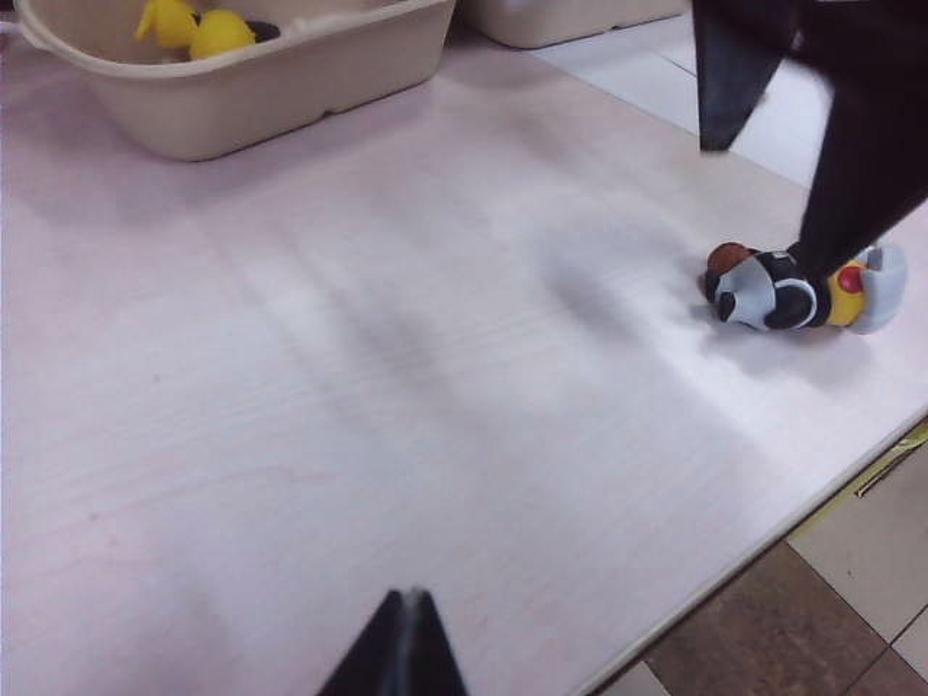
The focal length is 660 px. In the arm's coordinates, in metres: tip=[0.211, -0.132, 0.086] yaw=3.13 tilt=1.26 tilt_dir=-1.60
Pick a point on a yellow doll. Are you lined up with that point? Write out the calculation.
Yellow doll: at (196, 29)
Where the gripper would land if lowered straight down: below the image
Error right in the image ≈ -0.114 m
Error up in the image ≈ 0.257 m
Image right, in the arm's axes = (cos(yaw), sin(yaw)) = (cos(3.13), sin(3.13)) = (-1.000, 0.012)
Image up, in the arm's axes = (-sin(yaw), cos(yaw)) = (-0.012, -1.000)
Move = error right × image right + error up × image up = -0.114 × (-1.000, 0.012) + 0.257 × (-0.012, -1.000) = (0.111, -0.258) m
New position = tip + move = (0.211, -0.132) + (0.111, -0.258) = (0.322, -0.390) m
Length of the move = √(0.111² + (-0.258)²) = 0.281 m
Lined up (within 0.02 m)? 0.281 ≥ 0.02, so no
